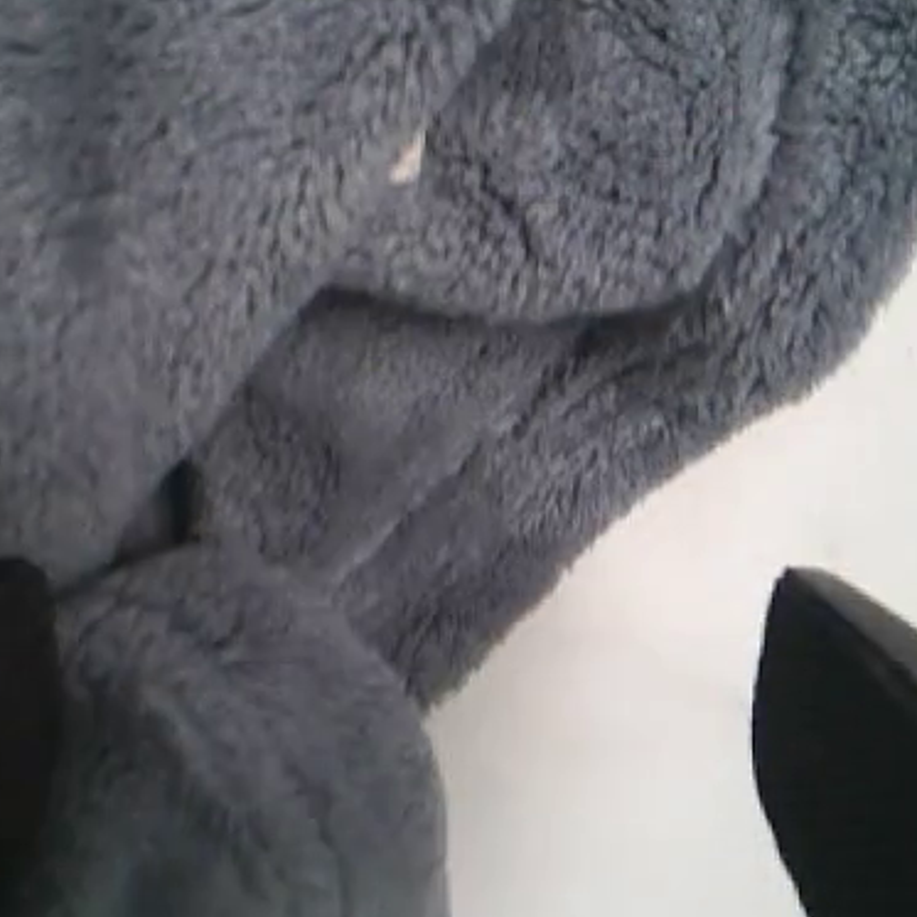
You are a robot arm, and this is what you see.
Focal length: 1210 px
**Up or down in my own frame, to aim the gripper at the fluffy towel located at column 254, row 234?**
Up

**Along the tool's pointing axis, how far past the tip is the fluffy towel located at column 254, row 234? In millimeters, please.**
21 mm

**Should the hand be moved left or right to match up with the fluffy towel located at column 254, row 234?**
Left

